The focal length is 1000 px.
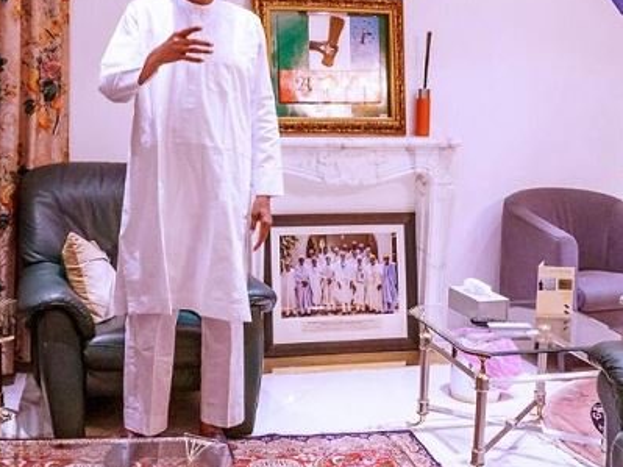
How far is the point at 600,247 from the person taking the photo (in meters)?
4.76

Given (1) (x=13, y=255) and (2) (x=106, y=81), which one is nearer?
(2) (x=106, y=81)

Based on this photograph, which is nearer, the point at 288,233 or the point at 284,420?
the point at 284,420

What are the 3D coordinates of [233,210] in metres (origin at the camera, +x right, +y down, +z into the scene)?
(-0.24, -0.07, 3.04)

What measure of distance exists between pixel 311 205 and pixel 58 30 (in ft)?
4.44

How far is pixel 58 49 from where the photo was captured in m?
4.05

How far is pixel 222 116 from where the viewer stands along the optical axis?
3003 mm

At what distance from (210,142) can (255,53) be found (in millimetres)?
377

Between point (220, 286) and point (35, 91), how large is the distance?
4.83ft

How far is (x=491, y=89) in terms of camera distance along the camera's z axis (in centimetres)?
484

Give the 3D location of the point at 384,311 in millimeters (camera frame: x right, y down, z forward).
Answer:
(332, 358, 4629)

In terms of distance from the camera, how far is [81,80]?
4.25 metres

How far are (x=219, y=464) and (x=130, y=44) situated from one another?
4.45ft

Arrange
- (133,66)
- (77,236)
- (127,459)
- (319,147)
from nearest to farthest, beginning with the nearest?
(127,459)
(133,66)
(77,236)
(319,147)

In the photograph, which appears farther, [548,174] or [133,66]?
[548,174]

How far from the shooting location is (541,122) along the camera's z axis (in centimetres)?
494

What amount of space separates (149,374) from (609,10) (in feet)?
10.2

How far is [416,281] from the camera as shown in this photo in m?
4.67

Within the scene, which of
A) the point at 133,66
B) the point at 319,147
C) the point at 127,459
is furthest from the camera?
the point at 319,147

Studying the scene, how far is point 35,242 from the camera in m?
3.77

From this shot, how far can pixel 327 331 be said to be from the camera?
4544mm

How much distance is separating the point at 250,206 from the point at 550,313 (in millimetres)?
1107

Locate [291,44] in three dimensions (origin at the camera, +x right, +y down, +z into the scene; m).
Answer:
(-0.09, -0.84, 4.47)
